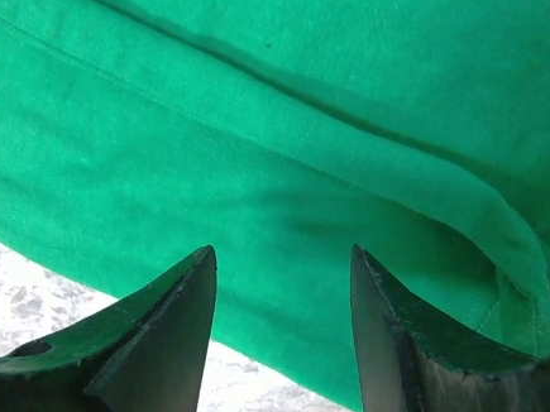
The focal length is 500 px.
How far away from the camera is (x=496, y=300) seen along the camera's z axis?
174 mm

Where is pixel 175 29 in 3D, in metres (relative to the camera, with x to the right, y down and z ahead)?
(-0.032, -0.056, 0.158)

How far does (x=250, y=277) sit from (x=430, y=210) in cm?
7.3

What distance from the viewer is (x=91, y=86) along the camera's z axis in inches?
6.70

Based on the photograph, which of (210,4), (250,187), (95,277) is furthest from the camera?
(95,277)

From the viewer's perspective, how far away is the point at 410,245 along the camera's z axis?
176 mm

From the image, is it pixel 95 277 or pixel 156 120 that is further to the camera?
pixel 95 277

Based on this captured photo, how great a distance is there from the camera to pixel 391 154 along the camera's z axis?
0.159 meters

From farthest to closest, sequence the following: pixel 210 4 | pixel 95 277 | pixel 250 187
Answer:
1. pixel 95 277
2. pixel 250 187
3. pixel 210 4

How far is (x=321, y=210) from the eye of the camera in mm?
175

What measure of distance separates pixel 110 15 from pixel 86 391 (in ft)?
0.427

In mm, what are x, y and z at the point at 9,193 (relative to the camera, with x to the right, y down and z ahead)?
(-101, -5, 193)

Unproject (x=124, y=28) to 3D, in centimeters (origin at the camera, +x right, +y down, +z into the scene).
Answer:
(-4.8, -5.7, 16.0)

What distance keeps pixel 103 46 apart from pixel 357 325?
4.67 inches

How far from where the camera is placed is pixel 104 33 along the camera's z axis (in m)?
0.162

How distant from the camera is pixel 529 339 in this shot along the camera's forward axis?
16.2 centimetres

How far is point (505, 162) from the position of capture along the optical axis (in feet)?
0.520

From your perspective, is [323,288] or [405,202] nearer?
[405,202]

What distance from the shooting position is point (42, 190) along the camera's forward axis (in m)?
0.191

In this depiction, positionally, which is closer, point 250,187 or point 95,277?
point 250,187

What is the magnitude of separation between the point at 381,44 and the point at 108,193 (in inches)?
4.38

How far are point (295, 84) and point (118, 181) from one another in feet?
0.247

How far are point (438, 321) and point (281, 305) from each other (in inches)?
4.39
